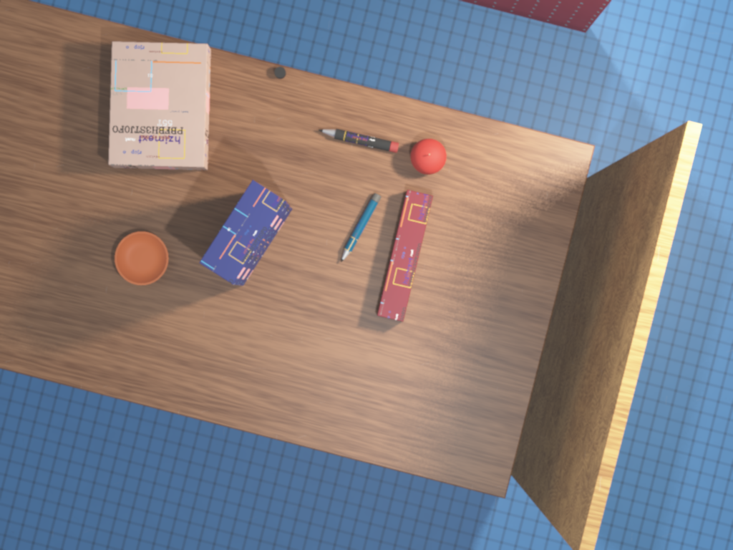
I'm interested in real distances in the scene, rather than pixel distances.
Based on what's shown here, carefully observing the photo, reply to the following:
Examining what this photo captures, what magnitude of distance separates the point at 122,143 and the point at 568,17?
3.769 feet

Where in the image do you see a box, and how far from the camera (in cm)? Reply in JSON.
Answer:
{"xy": [159, 105], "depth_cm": 252.7}

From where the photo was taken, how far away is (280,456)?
3.348m

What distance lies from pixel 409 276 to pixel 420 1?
101.8 centimetres

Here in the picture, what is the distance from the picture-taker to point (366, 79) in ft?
11.030

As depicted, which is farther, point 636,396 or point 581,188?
point 636,396

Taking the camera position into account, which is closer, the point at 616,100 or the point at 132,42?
the point at 132,42

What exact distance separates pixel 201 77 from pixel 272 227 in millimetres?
295

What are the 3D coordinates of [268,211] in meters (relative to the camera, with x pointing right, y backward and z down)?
(-0.152, -2.377, -0.098)

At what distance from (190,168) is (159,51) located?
0.199 meters

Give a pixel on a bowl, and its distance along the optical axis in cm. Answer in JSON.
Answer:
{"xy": [141, 258], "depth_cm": 257.7}

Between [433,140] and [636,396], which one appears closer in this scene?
[433,140]

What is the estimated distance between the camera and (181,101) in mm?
2527

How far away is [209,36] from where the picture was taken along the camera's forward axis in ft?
11.036

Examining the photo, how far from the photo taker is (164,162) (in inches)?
99.43

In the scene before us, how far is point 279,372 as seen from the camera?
101.51 inches

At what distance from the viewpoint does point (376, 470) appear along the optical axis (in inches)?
131.80

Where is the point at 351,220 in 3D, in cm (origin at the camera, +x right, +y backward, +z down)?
(-2.6, -258.2, -9.1)

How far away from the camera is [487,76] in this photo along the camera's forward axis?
336.2 cm
